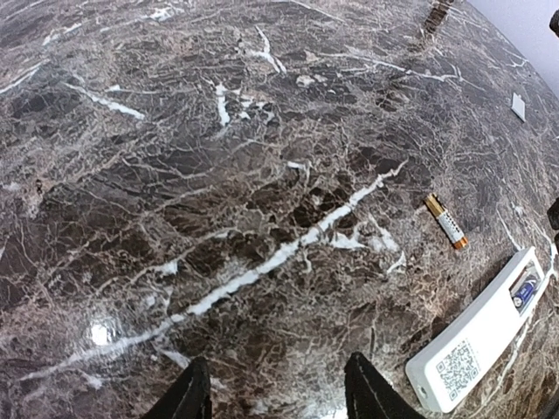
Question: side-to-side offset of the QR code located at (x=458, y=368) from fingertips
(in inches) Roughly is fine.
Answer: right 4 in

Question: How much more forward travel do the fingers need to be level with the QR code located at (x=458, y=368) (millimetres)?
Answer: approximately 16 mm

